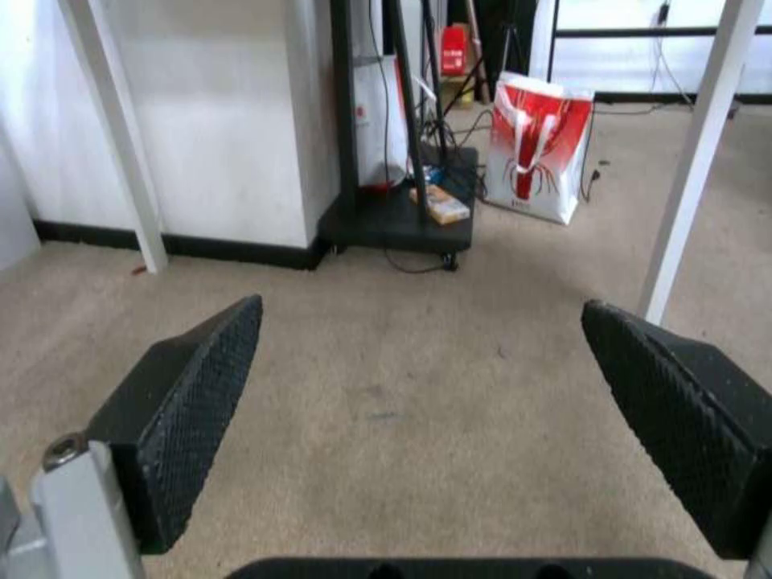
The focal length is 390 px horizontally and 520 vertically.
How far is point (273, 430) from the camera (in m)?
0.66
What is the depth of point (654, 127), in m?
2.02
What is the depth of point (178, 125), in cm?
95.8
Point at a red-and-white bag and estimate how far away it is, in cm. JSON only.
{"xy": [539, 133], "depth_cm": 113.2}
